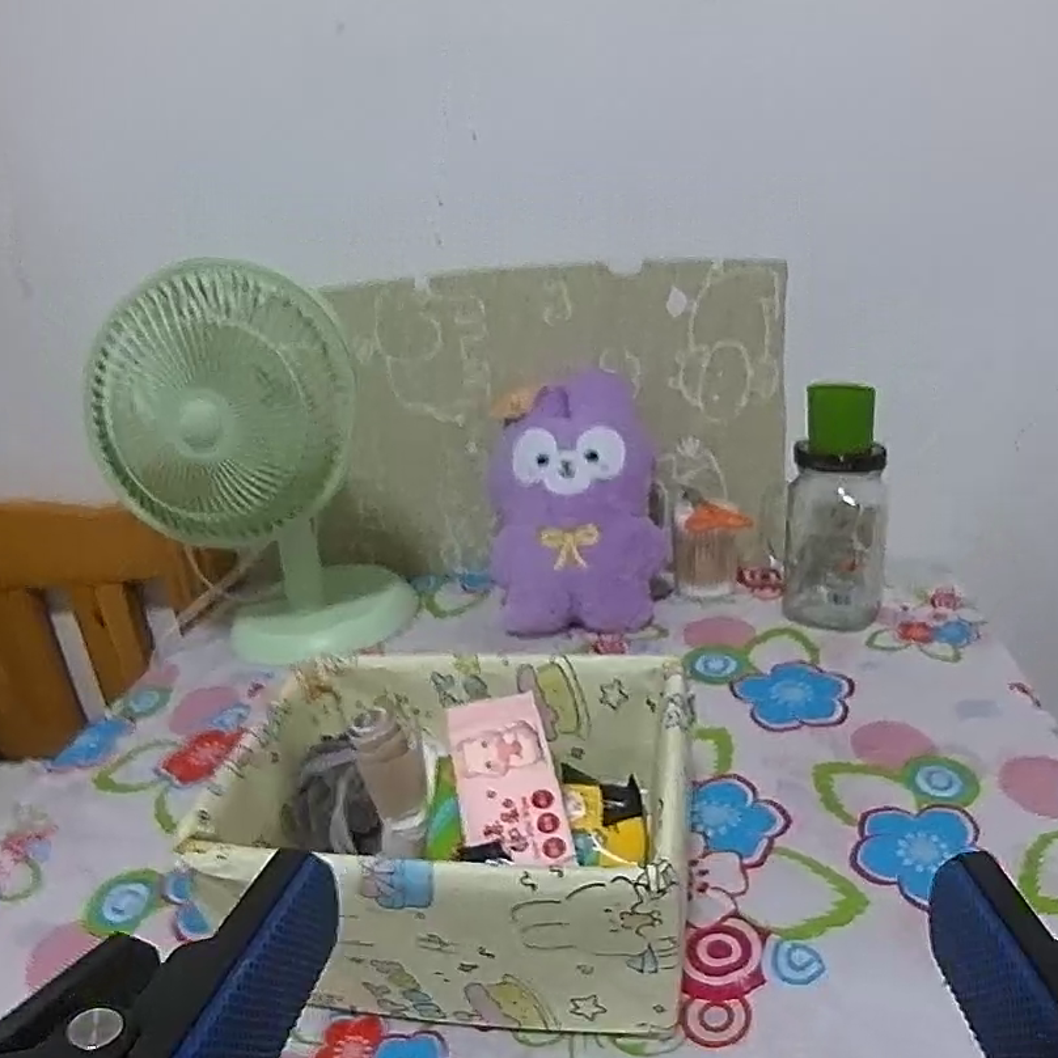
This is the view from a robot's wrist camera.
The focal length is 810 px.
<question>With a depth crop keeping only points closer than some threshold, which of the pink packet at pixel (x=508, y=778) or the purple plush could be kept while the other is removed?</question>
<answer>the pink packet</answer>
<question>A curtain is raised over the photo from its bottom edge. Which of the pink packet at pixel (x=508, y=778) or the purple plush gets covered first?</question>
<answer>the pink packet</answer>
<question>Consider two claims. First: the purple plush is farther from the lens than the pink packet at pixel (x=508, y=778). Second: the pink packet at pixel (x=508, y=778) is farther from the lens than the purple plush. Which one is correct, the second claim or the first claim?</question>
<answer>the first claim</answer>
